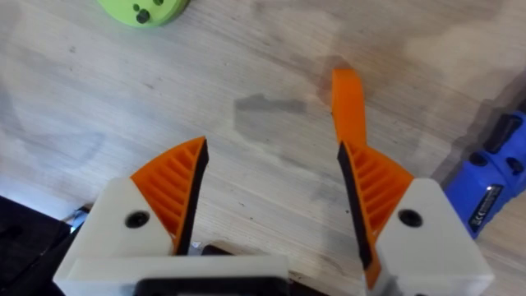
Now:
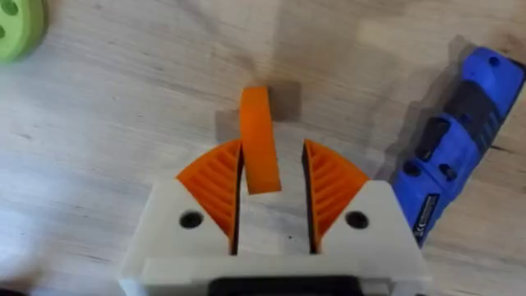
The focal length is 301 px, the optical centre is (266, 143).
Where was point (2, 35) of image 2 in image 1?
[161, 3]
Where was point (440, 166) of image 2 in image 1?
[508, 159]
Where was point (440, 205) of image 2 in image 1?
[502, 198]
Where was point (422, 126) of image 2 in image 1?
[491, 124]
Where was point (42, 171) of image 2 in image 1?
[154, 118]
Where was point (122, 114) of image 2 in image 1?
[228, 78]
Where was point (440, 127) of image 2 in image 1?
[512, 123]
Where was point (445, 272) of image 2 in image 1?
[495, 279]
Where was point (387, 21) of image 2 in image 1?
[472, 23]
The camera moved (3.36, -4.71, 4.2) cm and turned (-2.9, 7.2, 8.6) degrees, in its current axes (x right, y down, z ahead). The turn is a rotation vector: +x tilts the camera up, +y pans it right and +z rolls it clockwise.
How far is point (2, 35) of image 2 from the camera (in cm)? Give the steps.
Match in image 1: (161, 3)
Lens distortion: small
Corrected for the turn = (161, 3) rotated by (2.9, -7.2, -8.6) degrees = (90, -3)
Disparity in x = 90 − 2 = 88 px
Pixels from centre = 90 − 266 = -176 px
Depth = (focal length × move right − pixels from centre × move ahead) ÷ disparity = (301 × 3.36 − (-176) × 4.2) ÷ 88 = (1011.36 − (-739.2)) ÷ 88 = 1750.56 ÷ 88 = 19.9 cm
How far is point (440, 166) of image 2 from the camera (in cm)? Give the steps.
Match in image 1: (508, 159)
Lens distortion: small
Corrected for the turn = (508, 159) rotated by (2.9, -7.2, -8.6) degrees = (450, 112)
Disparity in y = 112 − 166 = -54 px
Pixels from centre = 112 − 143 = -31 px
Depth = (focal length × move down − pixels from centre × move ahead) ÷ disparity = (301 × (-4.71) − (-31) × 4.2) ÷ (-54) = (-1417.71 − (-130.2)) ÷ (-54) = -1287.51 ÷ (-54) = 23.8 cm
